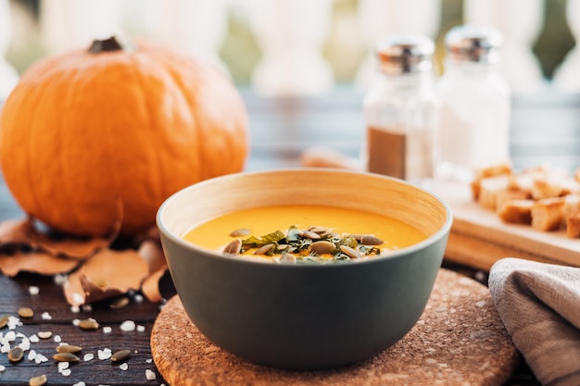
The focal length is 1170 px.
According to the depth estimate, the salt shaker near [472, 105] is 0.838 metres from the camera.
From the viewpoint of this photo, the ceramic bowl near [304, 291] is 0.558 metres away.
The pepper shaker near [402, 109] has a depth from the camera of 0.825 metres.
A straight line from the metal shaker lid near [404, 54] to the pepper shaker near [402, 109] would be 0.047 metres long.
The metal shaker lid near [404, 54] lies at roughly 0.795 metres from the camera.
